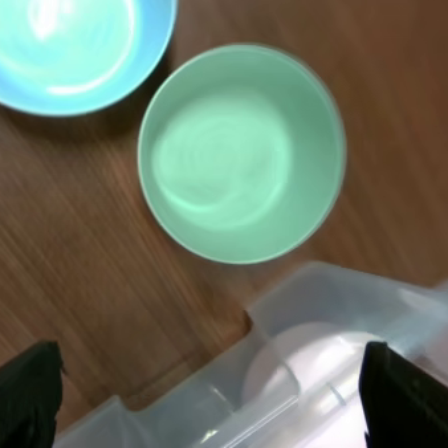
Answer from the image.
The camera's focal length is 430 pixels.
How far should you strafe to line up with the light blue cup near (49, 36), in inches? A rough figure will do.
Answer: The lateral move that lines the hand up with the light blue cup near (49, 36) is 4 in left.
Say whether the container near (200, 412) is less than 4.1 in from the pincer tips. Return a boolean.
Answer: False
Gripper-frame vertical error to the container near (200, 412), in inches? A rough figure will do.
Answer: The up/down offset of the container near (200, 412) from the tool axis, in the gripper's frame, is 7 in down.
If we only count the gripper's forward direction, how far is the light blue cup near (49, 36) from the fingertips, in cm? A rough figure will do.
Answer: The fingertips would draw even with the light blue cup near (49, 36) after a forward move of 19 cm.
